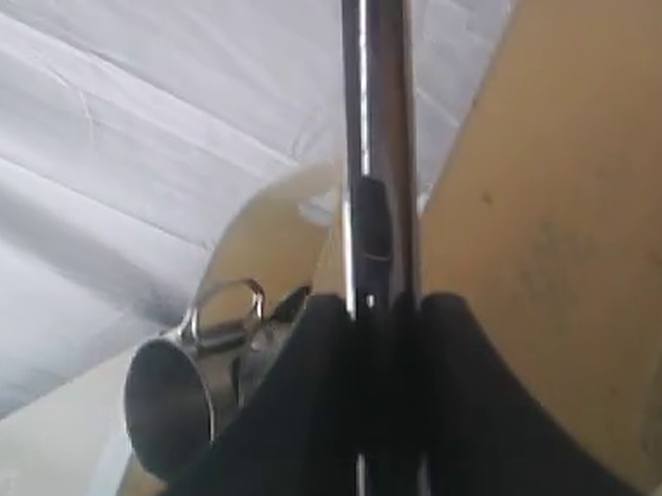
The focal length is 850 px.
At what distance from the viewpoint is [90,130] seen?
2.897 feet

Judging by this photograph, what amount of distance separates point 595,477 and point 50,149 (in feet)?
3.037

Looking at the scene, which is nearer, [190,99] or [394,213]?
[394,213]

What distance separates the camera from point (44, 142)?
91.8 centimetres

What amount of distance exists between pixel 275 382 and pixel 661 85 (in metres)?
0.386

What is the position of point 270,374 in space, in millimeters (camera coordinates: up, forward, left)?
(-14, 101, 7)

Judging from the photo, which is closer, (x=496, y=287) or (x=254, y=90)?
(x=496, y=287)

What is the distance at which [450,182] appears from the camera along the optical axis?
397 millimetres

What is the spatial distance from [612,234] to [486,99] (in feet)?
0.298

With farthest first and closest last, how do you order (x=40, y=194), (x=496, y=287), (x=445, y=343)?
(x=40, y=194), (x=496, y=287), (x=445, y=343)

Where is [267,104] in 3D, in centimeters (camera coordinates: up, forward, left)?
(13.5, 79.4, 6.0)

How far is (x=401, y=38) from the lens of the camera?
127 millimetres

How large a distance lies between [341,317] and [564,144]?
333mm

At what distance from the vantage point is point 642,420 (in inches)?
16.39

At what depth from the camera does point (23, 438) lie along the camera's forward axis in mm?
1639

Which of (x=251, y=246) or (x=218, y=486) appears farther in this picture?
(x=251, y=246)

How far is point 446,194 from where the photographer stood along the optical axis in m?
0.396

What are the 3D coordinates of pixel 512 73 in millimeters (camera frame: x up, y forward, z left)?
(88, 421, -92)

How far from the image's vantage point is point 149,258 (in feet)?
3.685

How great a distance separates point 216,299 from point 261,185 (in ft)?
1.119

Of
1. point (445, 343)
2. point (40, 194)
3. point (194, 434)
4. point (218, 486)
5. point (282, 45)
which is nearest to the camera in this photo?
point (218, 486)

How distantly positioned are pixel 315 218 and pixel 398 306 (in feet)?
1.614

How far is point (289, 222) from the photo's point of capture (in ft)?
1.996
